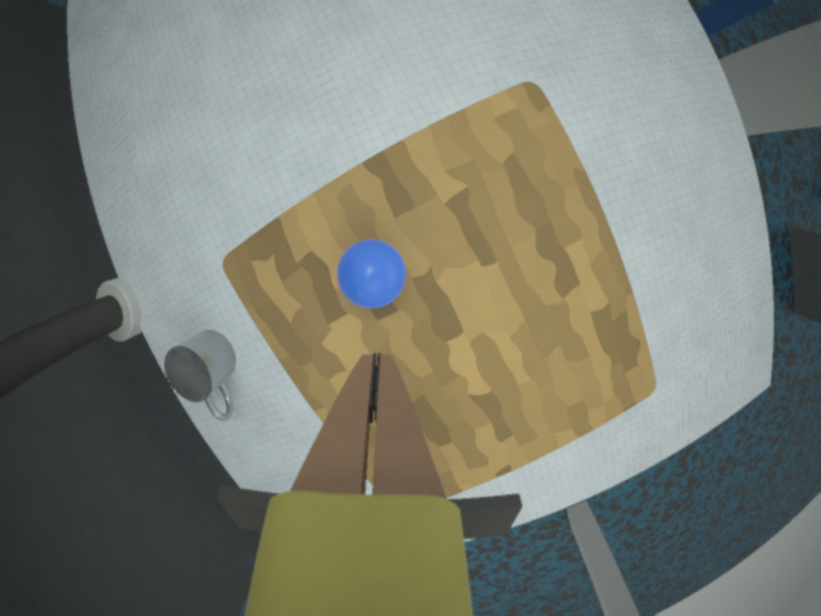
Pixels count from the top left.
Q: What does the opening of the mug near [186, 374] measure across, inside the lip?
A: 3 inches
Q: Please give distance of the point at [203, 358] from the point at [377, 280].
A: 9 inches
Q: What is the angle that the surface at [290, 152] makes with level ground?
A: 0 deg
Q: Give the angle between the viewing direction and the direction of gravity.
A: 15 deg
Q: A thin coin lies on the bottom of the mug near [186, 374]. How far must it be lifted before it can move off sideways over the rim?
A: 2 inches
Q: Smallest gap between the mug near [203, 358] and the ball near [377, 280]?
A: 7 inches
